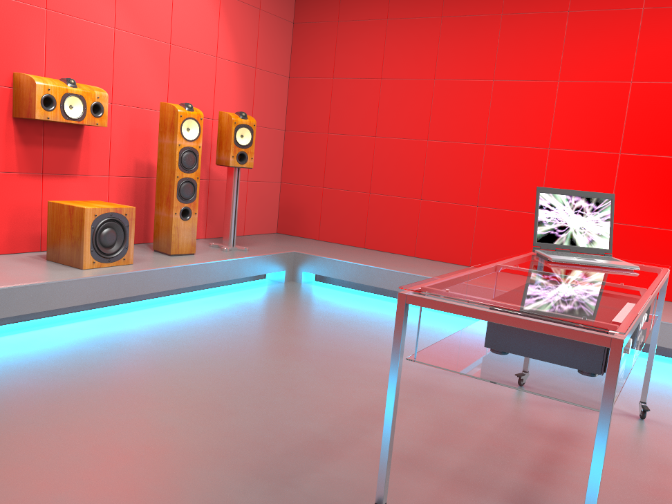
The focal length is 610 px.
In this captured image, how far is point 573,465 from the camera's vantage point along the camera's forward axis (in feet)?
7.23

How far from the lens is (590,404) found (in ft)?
4.83

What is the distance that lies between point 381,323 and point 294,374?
3.94ft

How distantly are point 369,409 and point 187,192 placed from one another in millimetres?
2318

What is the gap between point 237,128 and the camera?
458 cm

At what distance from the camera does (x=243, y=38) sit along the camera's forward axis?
5.25 metres

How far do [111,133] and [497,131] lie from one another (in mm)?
2899

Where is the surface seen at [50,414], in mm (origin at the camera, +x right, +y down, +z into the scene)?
(-1034, 589, 2225)

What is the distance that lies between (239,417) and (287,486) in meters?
0.52

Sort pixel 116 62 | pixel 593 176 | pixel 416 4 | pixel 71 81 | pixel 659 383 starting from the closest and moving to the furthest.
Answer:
1. pixel 659 383
2. pixel 71 81
3. pixel 116 62
4. pixel 593 176
5. pixel 416 4

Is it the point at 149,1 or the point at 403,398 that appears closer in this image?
the point at 403,398

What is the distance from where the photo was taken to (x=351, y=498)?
1.85 metres

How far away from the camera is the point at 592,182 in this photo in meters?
4.51

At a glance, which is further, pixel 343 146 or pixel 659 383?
pixel 343 146

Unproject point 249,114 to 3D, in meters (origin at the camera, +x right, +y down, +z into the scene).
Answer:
(-0.77, -1.22, 5.46)

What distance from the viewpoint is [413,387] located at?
9.33 ft

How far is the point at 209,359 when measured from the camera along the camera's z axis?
2.97 m

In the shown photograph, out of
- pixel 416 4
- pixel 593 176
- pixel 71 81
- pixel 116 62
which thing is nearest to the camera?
pixel 71 81

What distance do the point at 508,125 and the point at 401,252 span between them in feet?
4.54

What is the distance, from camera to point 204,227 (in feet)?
17.1

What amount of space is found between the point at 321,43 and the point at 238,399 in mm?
4018

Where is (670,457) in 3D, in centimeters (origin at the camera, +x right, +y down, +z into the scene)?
(129, 79, 235)

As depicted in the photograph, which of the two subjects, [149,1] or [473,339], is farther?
[149,1]
